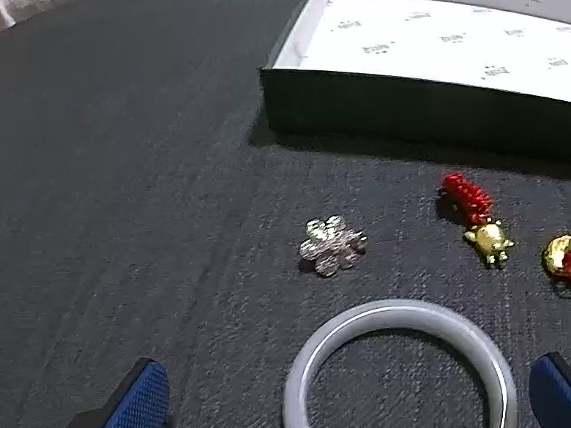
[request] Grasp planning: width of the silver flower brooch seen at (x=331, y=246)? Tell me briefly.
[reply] 0.022 m or so.
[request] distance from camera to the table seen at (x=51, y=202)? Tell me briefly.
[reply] Close to 0.182 m.
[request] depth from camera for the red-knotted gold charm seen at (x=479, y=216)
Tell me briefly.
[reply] The red-knotted gold charm seen at (x=479, y=216) sits about 0.170 m away.
